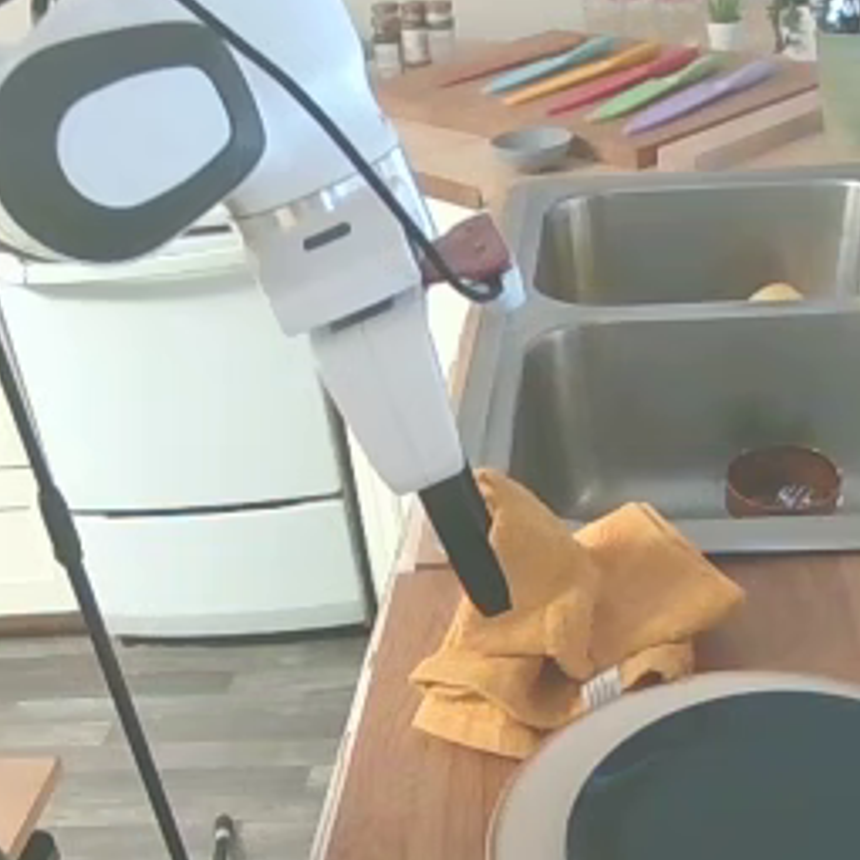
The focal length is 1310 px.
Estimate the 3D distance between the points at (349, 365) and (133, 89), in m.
0.135
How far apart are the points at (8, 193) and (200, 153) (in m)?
0.076
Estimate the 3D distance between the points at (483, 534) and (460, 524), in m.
0.014
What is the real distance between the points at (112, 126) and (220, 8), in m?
0.070
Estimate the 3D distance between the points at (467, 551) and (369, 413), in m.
0.111
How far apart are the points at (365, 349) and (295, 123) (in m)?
0.102
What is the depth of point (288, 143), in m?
0.557
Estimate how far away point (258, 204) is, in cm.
57.1
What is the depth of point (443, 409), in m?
0.555
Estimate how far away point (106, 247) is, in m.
0.527
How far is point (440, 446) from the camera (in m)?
0.561
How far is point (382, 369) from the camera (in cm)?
54.8
